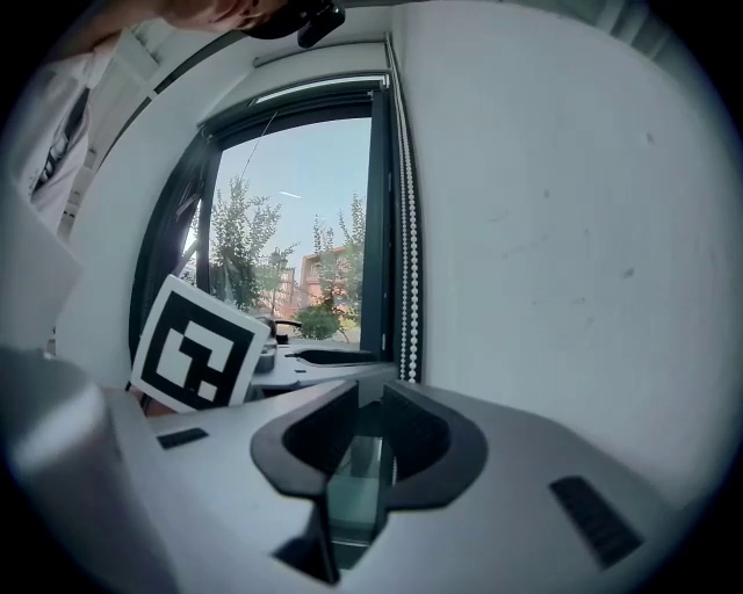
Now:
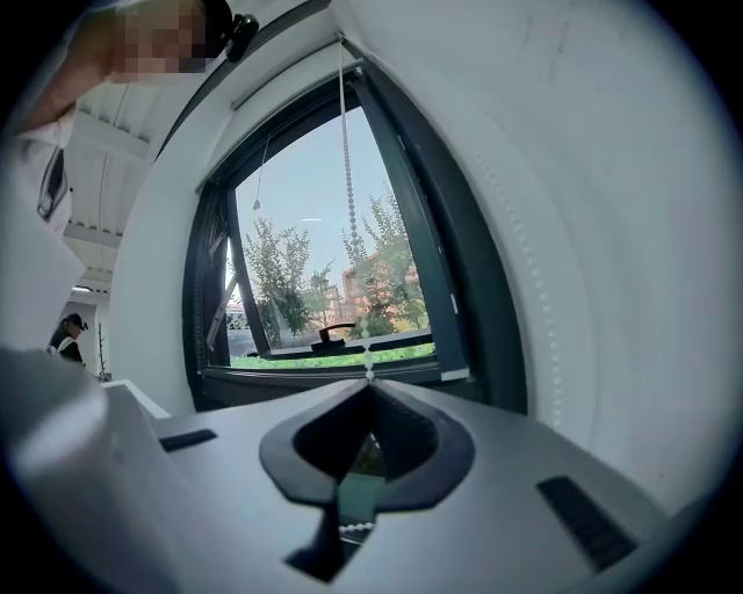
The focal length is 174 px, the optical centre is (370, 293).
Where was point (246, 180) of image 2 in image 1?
[238, 146]
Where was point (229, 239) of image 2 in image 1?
[200, 202]
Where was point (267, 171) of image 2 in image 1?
[264, 144]
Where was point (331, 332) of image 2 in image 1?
[279, 326]
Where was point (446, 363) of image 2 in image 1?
moved
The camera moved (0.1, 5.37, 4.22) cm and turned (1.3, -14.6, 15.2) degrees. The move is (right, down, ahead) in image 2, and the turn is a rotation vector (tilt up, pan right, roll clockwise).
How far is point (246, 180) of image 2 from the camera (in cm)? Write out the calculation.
Match in image 1: (238, 146)
Lens distortion: too large to triangulate
Estimated depth ≈ 59.0 cm
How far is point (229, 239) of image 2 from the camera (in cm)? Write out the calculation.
Match in image 1: (200, 202)
Lens distortion: too large to triangulate
Estimated depth ≈ 59.0 cm
